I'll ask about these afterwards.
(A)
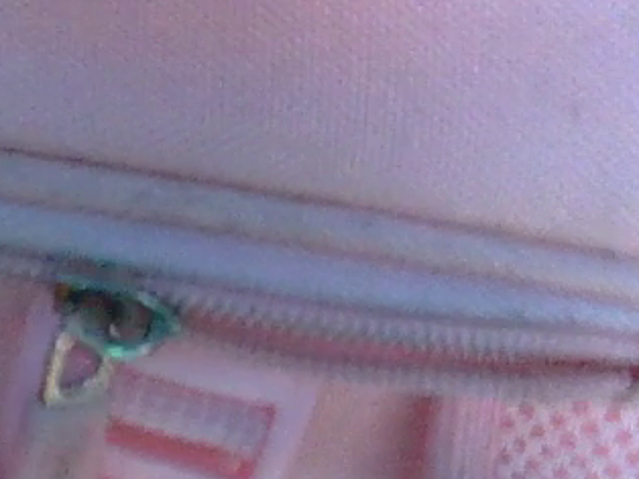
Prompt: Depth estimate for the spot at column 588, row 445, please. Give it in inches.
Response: 3.5

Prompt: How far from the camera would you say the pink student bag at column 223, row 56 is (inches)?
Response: 2.8

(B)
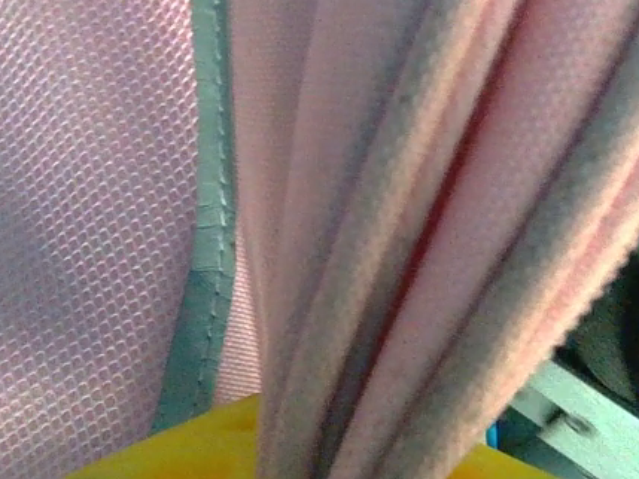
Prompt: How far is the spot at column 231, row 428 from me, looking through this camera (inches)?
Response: 3.1

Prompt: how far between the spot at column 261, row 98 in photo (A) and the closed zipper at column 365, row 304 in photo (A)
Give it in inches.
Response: 0.8

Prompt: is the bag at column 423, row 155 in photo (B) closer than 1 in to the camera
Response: No.

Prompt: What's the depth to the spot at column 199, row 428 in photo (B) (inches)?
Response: 3.0

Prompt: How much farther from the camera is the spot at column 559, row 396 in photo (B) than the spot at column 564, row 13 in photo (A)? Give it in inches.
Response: 3.5

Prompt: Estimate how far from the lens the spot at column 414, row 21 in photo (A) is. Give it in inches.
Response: 2.9

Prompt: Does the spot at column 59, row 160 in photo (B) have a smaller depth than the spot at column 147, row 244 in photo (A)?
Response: No.

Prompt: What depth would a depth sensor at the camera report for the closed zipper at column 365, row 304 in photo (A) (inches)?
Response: 3.0

